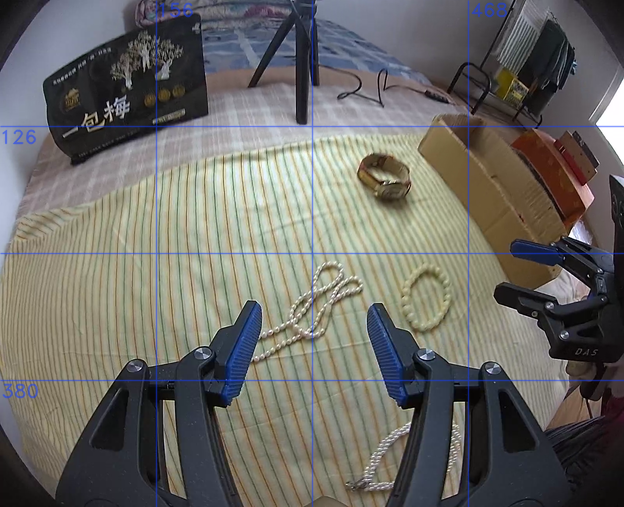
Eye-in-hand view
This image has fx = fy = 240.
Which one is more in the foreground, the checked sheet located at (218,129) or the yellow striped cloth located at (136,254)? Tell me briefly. The yellow striped cloth is nearer the lens.
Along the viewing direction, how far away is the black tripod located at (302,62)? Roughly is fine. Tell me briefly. Somewhere near 10 inches.
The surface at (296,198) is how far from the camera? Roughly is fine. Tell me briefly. Maybe 9 inches.
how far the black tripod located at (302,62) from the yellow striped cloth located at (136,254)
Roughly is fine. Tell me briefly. It comes to 11 inches.
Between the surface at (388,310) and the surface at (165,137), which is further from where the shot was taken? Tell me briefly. My answer is the surface at (165,137).
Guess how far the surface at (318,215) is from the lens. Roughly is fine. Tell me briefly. Roughly 8 inches from the viewpoint.
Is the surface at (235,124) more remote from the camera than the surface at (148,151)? yes
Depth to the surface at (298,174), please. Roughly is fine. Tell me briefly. Its depth is about 9 inches.
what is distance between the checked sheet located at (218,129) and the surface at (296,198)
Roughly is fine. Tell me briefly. Looks like 6 inches.
